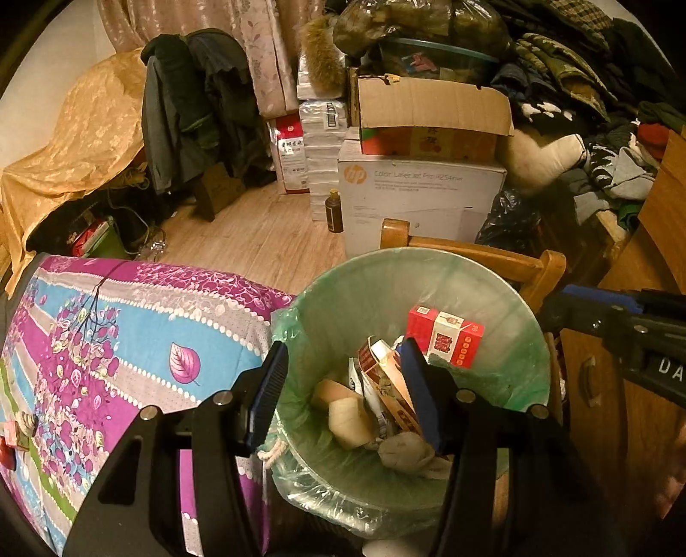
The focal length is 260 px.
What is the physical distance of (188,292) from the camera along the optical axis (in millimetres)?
280

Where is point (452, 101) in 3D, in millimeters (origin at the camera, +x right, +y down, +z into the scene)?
(248, -424, 470)

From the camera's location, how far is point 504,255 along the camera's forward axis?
0.286 meters

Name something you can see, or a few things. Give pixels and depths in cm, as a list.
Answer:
- waste bin [411,274]: 28.8 cm
- greyish-white cloth [404,450]: 21.1 cm
- open cardboard carton [428,116]: 49.5 cm
- pale roll [349,422]: 22.1 cm
- white printer box [419,202]: 73.7 cm
- small brown bottle [334,211]: 106.0 cm

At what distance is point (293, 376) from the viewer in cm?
21.1

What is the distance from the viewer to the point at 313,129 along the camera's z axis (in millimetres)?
855

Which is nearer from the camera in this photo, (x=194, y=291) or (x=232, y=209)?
(x=194, y=291)

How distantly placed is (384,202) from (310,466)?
725 millimetres

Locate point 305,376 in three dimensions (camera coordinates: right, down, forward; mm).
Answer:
(-39, 88, 236)

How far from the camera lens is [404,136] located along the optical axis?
2.029ft

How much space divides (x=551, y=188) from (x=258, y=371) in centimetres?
79.9

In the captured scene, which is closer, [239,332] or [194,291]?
[239,332]

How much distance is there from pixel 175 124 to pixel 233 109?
258mm

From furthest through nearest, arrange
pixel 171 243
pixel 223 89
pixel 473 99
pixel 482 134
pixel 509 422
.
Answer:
pixel 171 243 > pixel 223 89 > pixel 482 134 > pixel 473 99 > pixel 509 422

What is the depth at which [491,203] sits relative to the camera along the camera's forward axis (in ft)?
2.279

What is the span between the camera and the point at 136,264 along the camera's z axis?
13.47 inches

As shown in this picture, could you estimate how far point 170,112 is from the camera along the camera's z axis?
2.332ft

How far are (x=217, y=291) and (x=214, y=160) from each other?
1069 mm
